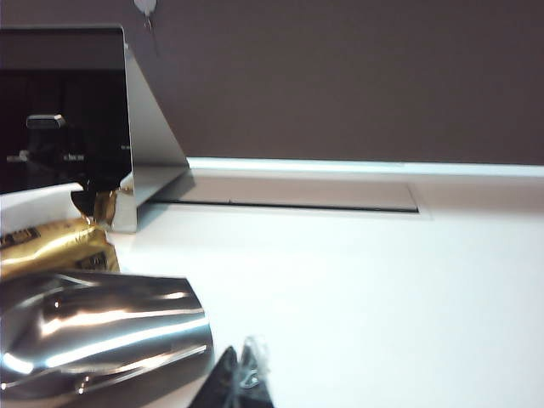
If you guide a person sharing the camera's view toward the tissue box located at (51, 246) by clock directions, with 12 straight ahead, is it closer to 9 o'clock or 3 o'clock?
9 o'clock
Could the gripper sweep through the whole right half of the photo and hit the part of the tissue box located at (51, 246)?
no
